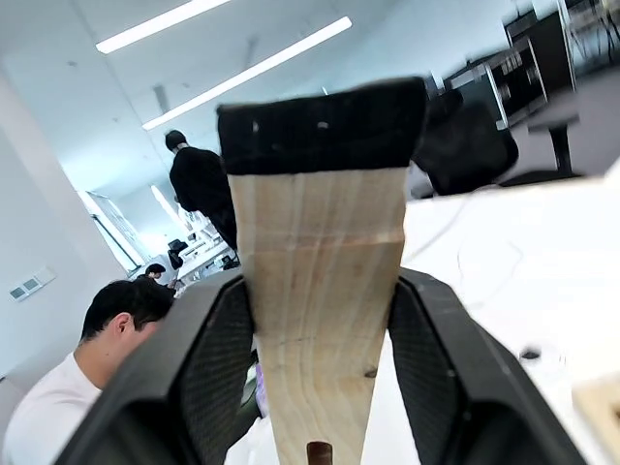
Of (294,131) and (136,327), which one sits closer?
(294,131)

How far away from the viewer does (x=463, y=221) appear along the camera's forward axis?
0.857 m

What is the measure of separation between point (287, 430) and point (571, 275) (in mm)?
587

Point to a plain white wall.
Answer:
(39, 194)

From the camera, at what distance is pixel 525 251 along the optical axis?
609 mm

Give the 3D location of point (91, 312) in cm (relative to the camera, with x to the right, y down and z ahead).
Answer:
(-60.1, 15.8, 78.5)

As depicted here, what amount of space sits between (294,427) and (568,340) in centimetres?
46.8

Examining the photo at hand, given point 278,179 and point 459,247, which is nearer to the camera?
point 278,179

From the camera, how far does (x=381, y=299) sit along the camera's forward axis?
0.268 ft

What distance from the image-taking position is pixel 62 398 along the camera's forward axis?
0.636 m

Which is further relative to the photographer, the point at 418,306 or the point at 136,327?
the point at 136,327

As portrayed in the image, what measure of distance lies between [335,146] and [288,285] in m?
0.038

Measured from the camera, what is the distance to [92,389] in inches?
26.56

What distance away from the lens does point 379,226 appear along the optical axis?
7.3cm

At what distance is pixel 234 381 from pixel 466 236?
821 millimetres

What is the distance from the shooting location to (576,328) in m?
0.411

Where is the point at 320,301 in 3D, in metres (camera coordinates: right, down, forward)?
(0.001, 0.014, 0.083)

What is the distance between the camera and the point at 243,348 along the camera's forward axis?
0.082 meters
